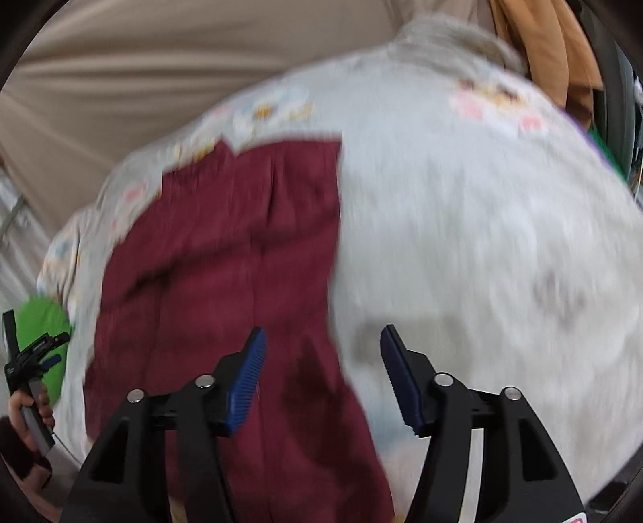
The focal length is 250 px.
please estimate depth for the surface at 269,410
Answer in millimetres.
178
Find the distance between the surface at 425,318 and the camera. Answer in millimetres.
182
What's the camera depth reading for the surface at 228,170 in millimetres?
375
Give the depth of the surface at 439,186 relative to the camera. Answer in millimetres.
240
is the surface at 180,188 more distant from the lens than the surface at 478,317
Yes
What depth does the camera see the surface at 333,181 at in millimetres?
283
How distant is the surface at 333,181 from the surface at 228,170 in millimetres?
206
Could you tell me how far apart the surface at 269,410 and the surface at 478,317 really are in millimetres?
183
